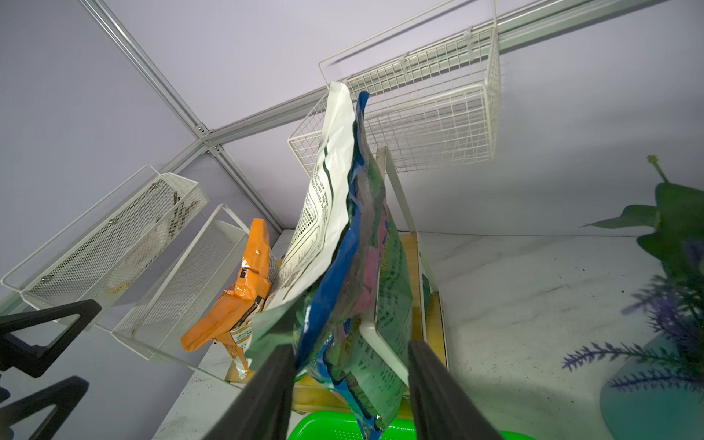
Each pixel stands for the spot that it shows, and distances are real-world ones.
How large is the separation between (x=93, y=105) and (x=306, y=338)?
78.5cm

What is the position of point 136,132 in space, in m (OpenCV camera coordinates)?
(-0.534, -0.194, 0.623)

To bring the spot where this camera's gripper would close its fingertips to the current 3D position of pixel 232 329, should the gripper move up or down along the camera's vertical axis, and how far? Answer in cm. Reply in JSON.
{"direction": "down", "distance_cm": 6.4}

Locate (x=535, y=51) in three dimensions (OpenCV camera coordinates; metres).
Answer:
(0.242, -0.195, 0.315)

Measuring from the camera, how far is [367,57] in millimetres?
400

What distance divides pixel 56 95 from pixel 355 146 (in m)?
0.741

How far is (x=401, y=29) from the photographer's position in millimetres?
355

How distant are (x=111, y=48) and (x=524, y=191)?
0.953 m

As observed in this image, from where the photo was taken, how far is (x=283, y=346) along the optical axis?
8.8 centimetres

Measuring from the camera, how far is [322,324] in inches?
3.62

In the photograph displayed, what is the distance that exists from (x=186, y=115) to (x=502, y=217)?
84.1cm

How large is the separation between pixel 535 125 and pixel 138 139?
85.5 cm

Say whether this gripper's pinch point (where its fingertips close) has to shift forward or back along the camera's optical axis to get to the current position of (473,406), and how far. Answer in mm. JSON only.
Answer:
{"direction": "back", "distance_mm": 30}

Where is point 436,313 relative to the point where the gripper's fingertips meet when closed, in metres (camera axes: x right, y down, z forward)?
(0.167, 0.121, 0.368)

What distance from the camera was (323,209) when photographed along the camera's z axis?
0.151 meters

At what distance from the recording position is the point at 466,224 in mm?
565

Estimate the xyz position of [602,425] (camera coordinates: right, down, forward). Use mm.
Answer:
(328, 252, 317)

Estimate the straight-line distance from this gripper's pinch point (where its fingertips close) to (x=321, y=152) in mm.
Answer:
123

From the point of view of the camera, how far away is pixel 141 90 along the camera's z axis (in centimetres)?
63.1

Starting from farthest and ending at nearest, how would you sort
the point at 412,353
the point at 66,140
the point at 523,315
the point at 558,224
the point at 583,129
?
1. the point at 66,140
2. the point at 558,224
3. the point at 523,315
4. the point at 583,129
5. the point at 412,353

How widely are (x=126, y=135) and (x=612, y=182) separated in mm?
992

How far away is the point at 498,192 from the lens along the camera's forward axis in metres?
0.472

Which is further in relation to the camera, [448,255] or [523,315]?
[448,255]

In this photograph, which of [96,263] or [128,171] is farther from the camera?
[128,171]

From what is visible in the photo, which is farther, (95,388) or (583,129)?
(95,388)

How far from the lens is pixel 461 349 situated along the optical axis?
0.439 metres

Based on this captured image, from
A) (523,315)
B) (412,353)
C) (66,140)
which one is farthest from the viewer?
(66,140)
